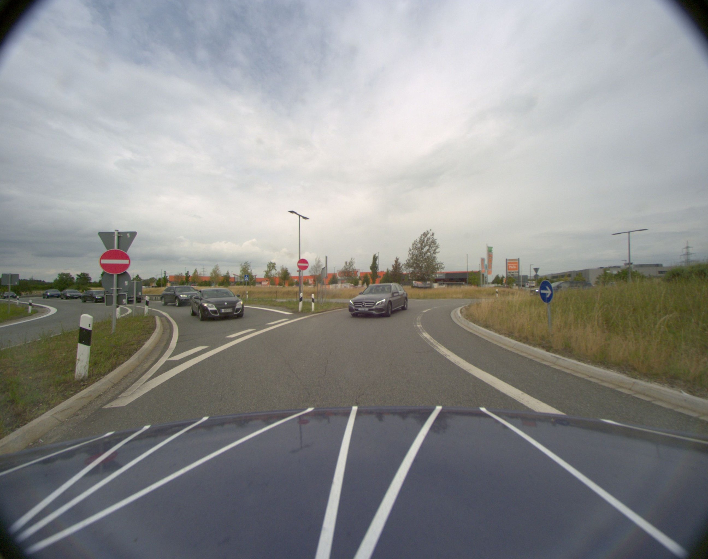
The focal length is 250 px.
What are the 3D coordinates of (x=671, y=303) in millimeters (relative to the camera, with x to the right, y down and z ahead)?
(8156, 551, 6418)

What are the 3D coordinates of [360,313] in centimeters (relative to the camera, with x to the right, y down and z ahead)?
(20, 127, 1019)

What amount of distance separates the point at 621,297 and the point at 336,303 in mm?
16292

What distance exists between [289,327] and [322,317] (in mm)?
2793

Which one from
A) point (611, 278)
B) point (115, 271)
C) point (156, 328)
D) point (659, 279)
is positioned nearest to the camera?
point (115, 271)

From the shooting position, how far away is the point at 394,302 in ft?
37.4

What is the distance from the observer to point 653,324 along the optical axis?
5.78 metres

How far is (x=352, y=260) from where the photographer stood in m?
50.6

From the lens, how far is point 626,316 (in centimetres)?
641

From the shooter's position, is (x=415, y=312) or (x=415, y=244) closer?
(x=415, y=312)

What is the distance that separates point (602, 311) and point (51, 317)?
28819 mm

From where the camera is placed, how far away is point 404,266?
1740 inches

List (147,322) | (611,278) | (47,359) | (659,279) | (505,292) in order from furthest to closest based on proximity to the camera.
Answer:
(611,278) → (505,292) → (659,279) → (147,322) → (47,359)

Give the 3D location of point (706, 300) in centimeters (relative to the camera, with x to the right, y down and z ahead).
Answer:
(937, 48, 663)

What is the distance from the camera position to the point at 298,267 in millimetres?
15353

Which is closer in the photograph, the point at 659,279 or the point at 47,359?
the point at 47,359

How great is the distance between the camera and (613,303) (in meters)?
7.60

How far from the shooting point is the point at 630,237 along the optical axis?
25.9 m

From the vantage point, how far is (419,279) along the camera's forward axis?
1721 inches

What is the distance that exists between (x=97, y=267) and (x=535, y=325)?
517 inches

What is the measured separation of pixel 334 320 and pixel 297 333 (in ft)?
9.43

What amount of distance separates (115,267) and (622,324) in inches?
533

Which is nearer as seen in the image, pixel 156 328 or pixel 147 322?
pixel 156 328
